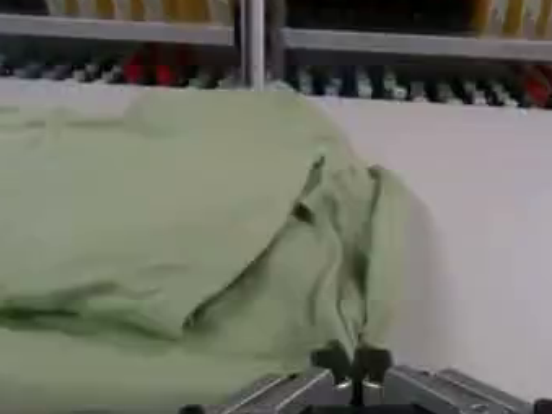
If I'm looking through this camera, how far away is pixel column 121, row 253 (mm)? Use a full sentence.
The camera is separated from pixel column 121, row 253 by 313 mm.
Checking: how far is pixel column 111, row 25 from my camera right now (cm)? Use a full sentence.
Relative to the camera, pixel column 111, row 25 sits at a depth of 126.6 cm.
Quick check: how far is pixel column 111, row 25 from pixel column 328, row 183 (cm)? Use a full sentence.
Pixel column 111, row 25 and pixel column 328, row 183 sit about 104.8 cm from each other.
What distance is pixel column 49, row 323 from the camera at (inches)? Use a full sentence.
The camera sees pixel column 49, row 323 at a depth of 10.6 in.
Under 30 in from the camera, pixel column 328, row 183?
Yes.
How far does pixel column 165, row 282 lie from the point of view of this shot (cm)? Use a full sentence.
From the viewpoint of this photo, pixel column 165, row 282 is 28.0 cm away.
